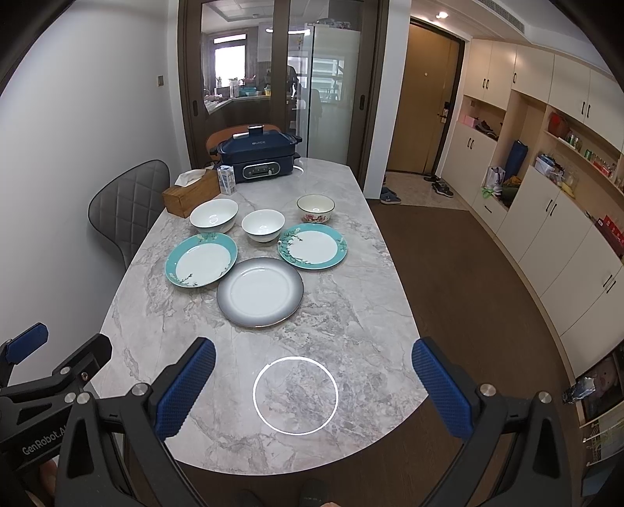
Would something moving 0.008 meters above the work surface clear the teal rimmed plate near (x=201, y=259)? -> No.
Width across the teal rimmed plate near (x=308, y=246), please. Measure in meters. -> I'd put it at 0.192 meters.
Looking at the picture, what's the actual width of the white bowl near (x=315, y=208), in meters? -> The white bowl near (x=315, y=208): about 0.106 meters.
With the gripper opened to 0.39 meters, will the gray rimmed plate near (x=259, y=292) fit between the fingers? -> Yes.
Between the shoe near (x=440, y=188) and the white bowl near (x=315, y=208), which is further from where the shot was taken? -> It would be the shoe.
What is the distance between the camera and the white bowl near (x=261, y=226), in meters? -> About 0.684 meters.
